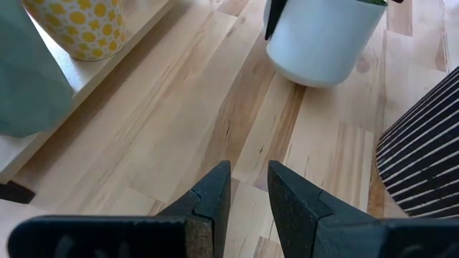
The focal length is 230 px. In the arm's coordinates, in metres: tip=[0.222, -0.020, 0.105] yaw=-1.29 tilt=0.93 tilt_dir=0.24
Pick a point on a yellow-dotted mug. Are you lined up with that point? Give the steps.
Yellow-dotted mug: at (82, 22)
Spot straight below the gripper: (235, 225)
Gap right in the picture ~ -0.137 m
Gap up in the picture ~ 0.143 m
Picture right, in the arm's axes = (cos(yaw), sin(yaw)) = (cos(-1.29), sin(-1.29)) = (0.277, -0.961)
Picture up, in the arm's axes = (-sin(yaw), cos(yaw)) = (0.961, 0.277)
Move = gap right * picture right + gap up * picture up = -0.137 * (0.277, -0.961) + 0.143 * (0.961, 0.277) = (0.099, 0.171) m
Goal = tip + move = (0.222, -0.020) + (0.099, 0.171) = (0.321, 0.151) m
Distance to move = sqrt(0.099**2 + 0.171**2) = 0.198 m
Lined up (within 0.02 m)? 0.198 >= 0.02, so no
